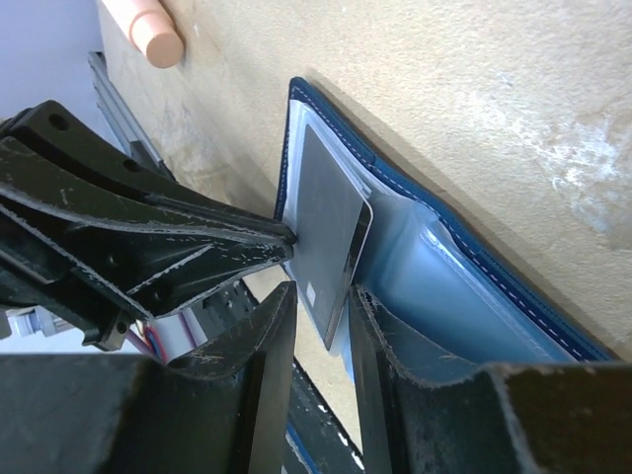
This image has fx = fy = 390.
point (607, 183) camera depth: 0.083 metres
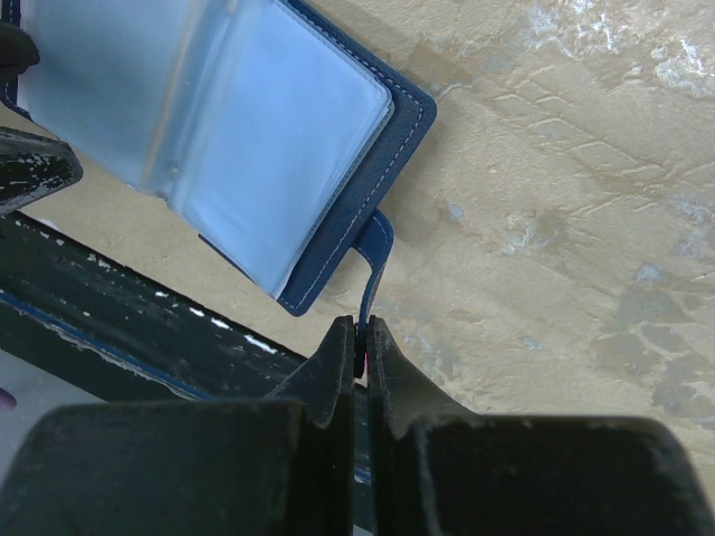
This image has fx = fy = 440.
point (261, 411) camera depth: 0.033 metres
